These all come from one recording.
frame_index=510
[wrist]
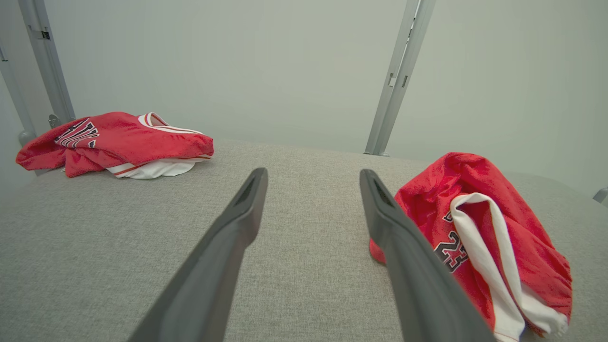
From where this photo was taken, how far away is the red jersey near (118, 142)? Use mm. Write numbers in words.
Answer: two hundred ninety-nine millimetres
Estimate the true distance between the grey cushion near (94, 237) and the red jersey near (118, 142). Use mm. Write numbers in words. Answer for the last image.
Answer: one hundred thirty-two millimetres
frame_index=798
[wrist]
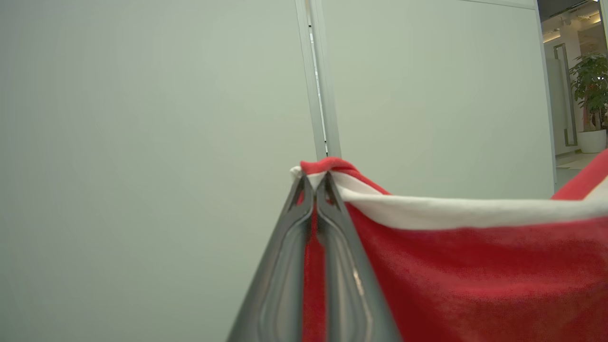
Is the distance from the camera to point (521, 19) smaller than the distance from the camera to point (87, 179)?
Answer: no
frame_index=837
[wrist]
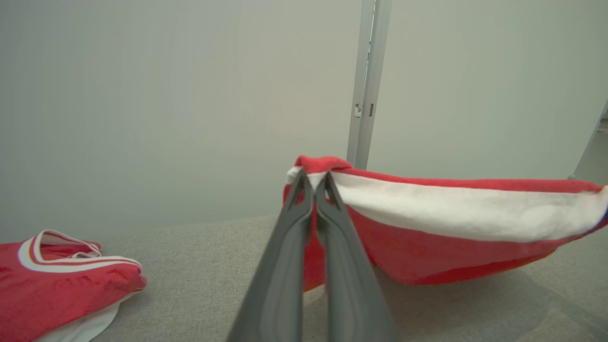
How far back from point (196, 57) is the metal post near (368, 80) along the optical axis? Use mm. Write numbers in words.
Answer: one hundred fifteen millimetres
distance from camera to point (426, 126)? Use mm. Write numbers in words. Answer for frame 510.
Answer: seven hundred sixty-three millimetres
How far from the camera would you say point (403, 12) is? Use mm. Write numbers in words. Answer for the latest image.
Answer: five hundred fifty-two millimetres
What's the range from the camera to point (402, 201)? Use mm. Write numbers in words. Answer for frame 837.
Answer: one hundred seven millimetres
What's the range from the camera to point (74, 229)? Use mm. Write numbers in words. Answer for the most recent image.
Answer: five hundred seventy-five millimetres
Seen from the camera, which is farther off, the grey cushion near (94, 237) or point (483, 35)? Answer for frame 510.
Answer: point (483, 35)
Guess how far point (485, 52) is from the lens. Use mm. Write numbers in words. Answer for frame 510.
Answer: six hundred forty-seven millimetres
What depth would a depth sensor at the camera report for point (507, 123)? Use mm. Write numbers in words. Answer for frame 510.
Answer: seven hundred fifty-one millimetres
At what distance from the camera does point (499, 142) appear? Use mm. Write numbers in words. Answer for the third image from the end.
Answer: seven hundred eighty-six millimetres
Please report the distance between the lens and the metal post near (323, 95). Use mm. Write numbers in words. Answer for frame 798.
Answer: six hundred twenty-two millimetres
